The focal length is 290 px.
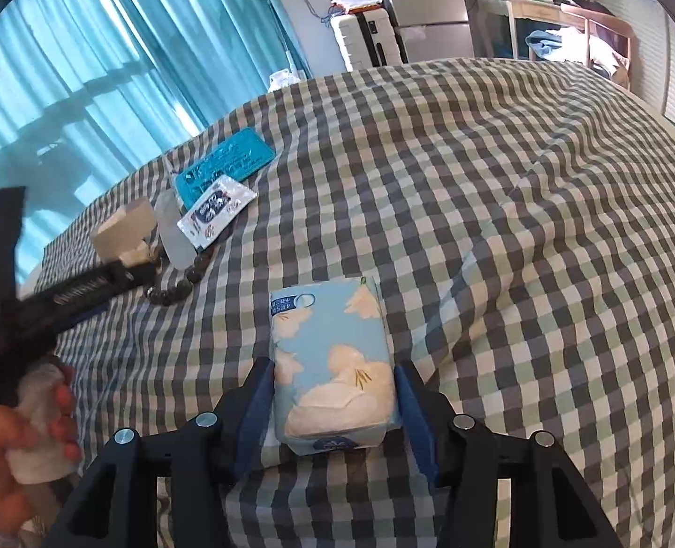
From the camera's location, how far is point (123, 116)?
1.110 m

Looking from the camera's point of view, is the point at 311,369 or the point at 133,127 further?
the point at 133,127

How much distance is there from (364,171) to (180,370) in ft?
0.606

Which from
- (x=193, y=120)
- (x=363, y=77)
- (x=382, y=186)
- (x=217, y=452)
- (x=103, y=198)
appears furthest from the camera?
(x=193, y=120)

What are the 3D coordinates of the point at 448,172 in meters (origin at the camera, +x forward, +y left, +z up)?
(0.174, -0.074, 0.068)

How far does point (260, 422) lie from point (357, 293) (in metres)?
0.069

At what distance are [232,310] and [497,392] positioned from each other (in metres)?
0.152

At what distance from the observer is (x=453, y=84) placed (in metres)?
0.197

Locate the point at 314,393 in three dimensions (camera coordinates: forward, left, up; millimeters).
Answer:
(101, 9, -44)

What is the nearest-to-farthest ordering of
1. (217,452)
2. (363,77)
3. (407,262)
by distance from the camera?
(217,452) < (407,262) < (363,77)

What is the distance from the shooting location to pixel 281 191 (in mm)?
213

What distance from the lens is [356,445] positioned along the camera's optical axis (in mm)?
103

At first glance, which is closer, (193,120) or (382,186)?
(382,186)

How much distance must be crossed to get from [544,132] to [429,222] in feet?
0.470

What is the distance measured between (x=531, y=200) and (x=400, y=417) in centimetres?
14.0

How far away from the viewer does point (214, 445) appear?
0.207 ft

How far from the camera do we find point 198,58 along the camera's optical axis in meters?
1.348

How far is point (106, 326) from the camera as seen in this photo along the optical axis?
0.219 meters

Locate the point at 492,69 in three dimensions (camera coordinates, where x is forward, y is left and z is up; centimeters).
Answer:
(20.1, -15.3, 20.5)

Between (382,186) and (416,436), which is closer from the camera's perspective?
(416,436)

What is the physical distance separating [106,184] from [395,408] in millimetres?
1456

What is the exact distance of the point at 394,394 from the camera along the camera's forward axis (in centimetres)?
10.2

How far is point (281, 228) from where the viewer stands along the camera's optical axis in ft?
0.632
